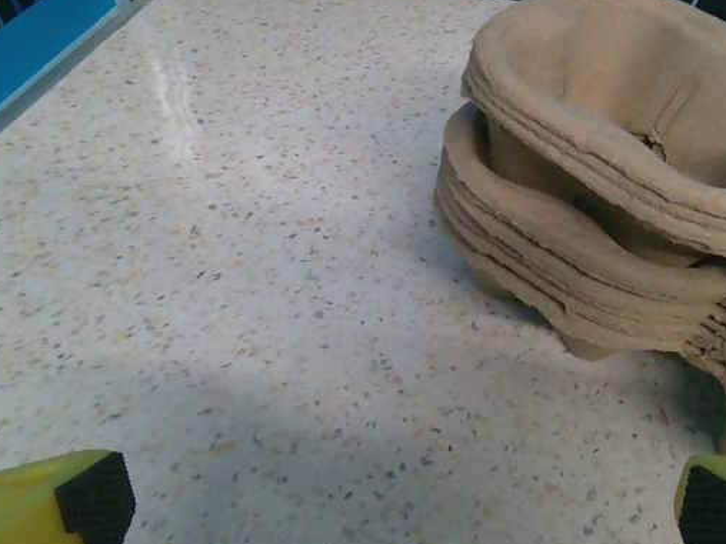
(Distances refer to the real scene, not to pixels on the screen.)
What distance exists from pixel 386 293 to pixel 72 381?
11.7cm

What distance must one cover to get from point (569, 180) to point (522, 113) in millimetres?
22

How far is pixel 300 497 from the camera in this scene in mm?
171

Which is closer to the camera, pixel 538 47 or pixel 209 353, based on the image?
pixel 538 47

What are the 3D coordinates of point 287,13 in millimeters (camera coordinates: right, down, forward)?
(-50, -174, 379)

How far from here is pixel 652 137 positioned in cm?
19.4

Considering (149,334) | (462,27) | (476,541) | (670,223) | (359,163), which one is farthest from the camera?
(462,27)

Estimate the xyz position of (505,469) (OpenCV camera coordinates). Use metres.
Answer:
(0.046, 0.064, 0.177)

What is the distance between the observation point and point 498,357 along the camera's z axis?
0.204m

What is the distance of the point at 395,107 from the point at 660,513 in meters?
0.230

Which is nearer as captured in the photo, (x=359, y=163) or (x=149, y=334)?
(x=149, y=334)

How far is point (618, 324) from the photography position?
0.153 meters

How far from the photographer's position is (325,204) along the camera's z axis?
0.256 m

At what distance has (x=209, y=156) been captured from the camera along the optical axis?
27.7 cm

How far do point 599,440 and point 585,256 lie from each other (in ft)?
0.245

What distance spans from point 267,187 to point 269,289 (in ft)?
0.200

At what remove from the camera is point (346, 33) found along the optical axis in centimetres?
36.2

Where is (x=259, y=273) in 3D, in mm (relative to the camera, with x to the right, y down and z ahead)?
(-42, 1, 229)

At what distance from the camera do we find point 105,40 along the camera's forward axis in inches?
14.08

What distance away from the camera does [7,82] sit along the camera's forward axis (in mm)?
369

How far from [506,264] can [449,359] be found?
51mm

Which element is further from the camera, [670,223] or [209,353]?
[209,353]

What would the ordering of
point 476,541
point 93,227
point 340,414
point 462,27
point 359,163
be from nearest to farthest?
point 476,541, point 340,414, point 93,227, point 359,163, point 462,27
